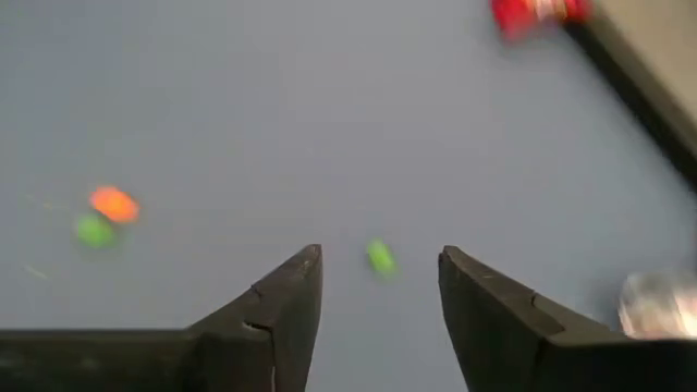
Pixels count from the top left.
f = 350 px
open gripper how much for the orange candy at (117, 206)? I need it in cm.

1.6

